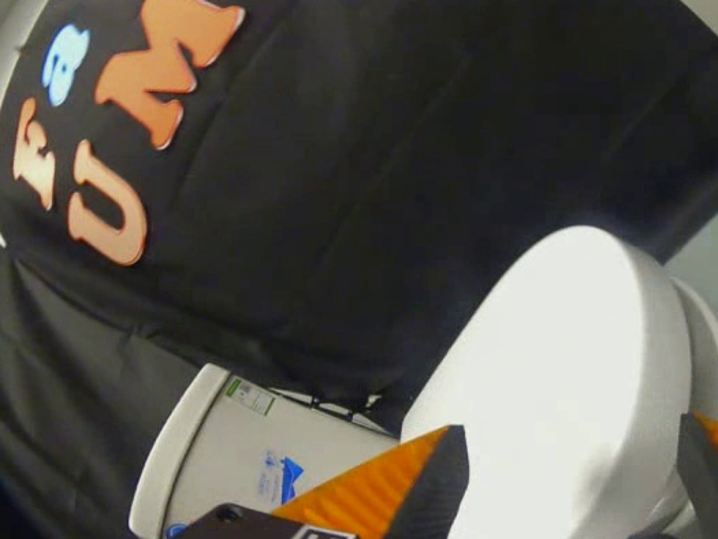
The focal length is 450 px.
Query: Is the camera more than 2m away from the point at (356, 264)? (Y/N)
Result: N.
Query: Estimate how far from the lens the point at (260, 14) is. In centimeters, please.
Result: Close to 82.2cm.
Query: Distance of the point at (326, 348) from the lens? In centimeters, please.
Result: The depth is 129.9cm.
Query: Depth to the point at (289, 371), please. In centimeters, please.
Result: Its depth is about 132.1cm.
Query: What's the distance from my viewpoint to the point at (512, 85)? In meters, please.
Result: The depth is 0.773m.
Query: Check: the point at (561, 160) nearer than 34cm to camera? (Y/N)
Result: N.
